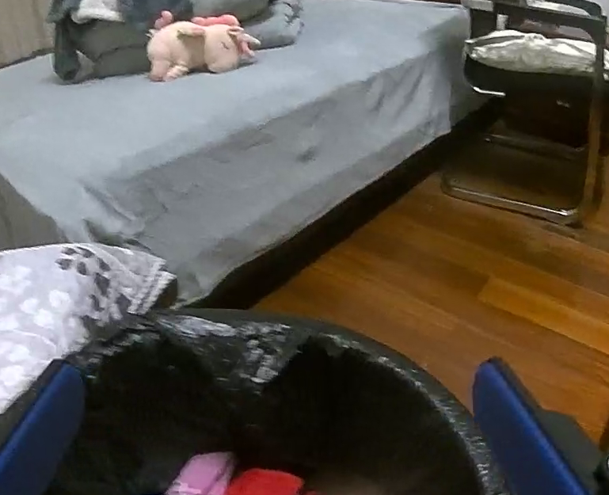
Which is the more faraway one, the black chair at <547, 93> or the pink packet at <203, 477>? The black chair.
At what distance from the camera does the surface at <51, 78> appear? Roughly 154.9 cm.
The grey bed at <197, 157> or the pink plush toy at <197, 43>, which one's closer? The grey bed.
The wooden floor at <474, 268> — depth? Roughly 121.1 cm.
